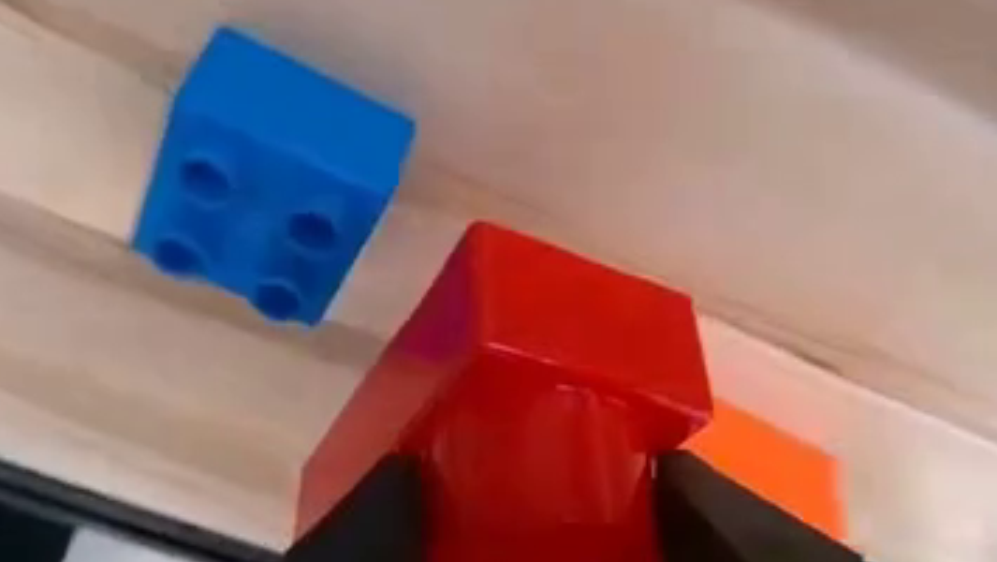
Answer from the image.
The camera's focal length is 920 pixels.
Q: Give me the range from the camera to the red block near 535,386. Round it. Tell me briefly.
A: 10 centimetres from the camera.
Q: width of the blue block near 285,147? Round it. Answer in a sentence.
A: It's about 3 centimetres across.
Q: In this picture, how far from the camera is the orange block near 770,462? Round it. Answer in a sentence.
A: I'd estimate 17 centimetres.
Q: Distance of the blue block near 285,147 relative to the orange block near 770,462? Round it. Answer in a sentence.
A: My estimate is 11 centimetres.
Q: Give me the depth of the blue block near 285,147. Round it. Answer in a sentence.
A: The blue block near 285,147 sits about 13 centimetres away.
